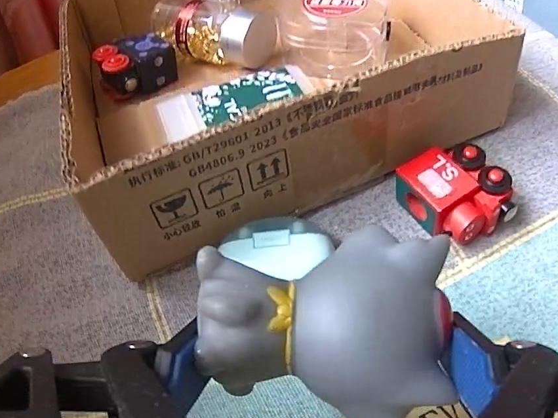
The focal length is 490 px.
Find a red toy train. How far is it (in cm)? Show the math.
Position in the image: (460, 197)
Edge pixels: (427, 150), (487, 234)
Size in pixels = √((487 - 427)² + (234 - 150)²) = 103 px
Physical size ≈ 5.5 cm
Distance from the camera = focal length · physical size / size in pixels = 490 · 5.5 / 103 = 26.2 cm
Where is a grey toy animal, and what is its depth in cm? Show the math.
Position in the image: (362, 330)
Edge pixels: (198, 338), (450, 325)
Size in pixels = √((450 - 198)² + (338 - 325)²) = 252 px
Physical size ≈ 6.8 cm
Distance from the camera = focal length · physical size / size in pixels = 490 · 6.8 / 252 = 13.2 cm
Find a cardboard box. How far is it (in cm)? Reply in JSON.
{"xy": [292, 156], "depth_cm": 23.3}
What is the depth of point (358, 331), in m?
0.122
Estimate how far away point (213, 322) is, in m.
0.122
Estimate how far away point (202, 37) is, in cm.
31.5
